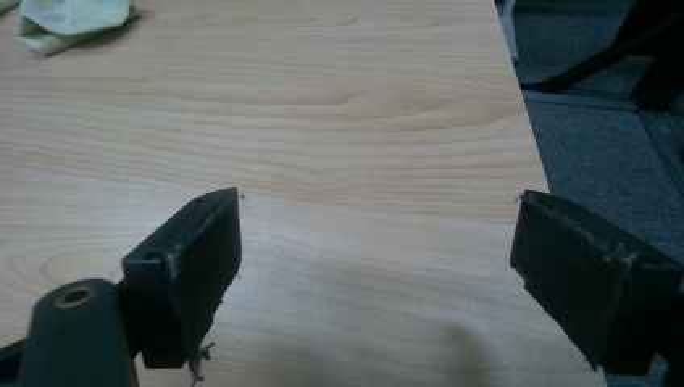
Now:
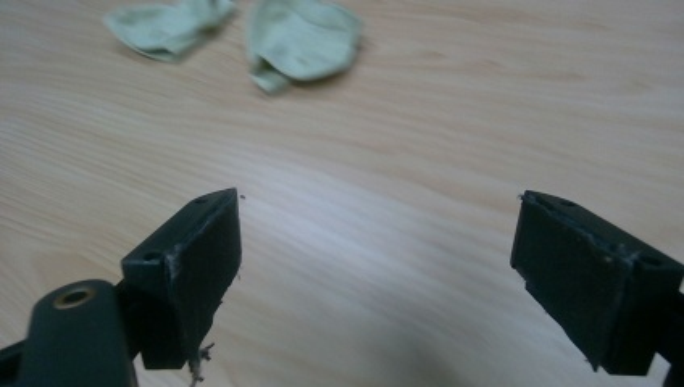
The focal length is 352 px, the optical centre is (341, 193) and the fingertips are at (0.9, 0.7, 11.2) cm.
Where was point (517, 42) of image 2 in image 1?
[274, 4]
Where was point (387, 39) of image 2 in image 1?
[168, 10]
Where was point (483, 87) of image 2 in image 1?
[240, 33]
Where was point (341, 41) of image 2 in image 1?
[116, 7]
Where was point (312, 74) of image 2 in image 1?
[83, 30]
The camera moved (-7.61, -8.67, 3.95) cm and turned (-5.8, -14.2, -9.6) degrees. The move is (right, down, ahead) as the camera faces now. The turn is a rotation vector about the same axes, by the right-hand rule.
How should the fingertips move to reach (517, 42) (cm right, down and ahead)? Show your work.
Match in image 1: (274, 4)
Lens distortion: small
Corrected for the turn = (274, 4) rotated by (5.8, 14.2, 9.6) degrees = (398, -45)
Parallax in x = 398 - 517 = -119 px
Pixels from centre = 398 - 341 = 57 px
Depth = (focal length · move right - pixels from centre · move ahead) / parallax = (352 · (-7.61) - 57 · 3.95) / (-119) = (-2678.72 - 225.15) / (-119) = -2903.87 / (-119) = 24.4 cm
Right of the camera = (x - centre x) · depth / focal length = (517 - 341) · 24.4 / 352 = 12.2 cm
Down from the camera = (y - centre y) · depth / focal length = (42 - 193) · 24.4 / 352 = -10.5 cm
From the fingertips = (right, down, depth) - fingertips = (12.2, -10.5, 24.4) - (0.9, 0.7, 11.2) = (11.3, -11.2, 13.2) cm
Is that point where the fingertips would close? no
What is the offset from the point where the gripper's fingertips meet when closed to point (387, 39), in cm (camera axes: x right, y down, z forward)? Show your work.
Match in image 1: (168, 10)
Lens distortion: small
Corrected for the turn = (168, 10) rotated by (5.8, 14.2, 9.6) degrees = (293, -41)
Parallax in x = 293 - 387 = -94 px
Pixels from centre = 293 - 341 = -48 px
Depth = (focal length · move right - pixels from centre · move ahead) / parallax = (352 · (-7.61) - (-48) · 3.95) / (-94) = (-2678.72 - (-189.6)) / (-94) = -2489.12 / (-94) = 26.5 cm
Right of the camera = (x - centre x) · depth / focal length = (387 - 341) · 26.5 / 352 = 3.5 cm
Down from the camera = (y - centre y) · depth / focal length = (39 - 193) · 26.5 / 352 = -11.6 cm
From the fingertips = (right, down, depth) - fingertips = (3.5, -11.6, 26.5) - (0.9, 0.7, 11.2) = (2.6, -12.3, 15.3) cm
Is that point where the fingertips would close? no
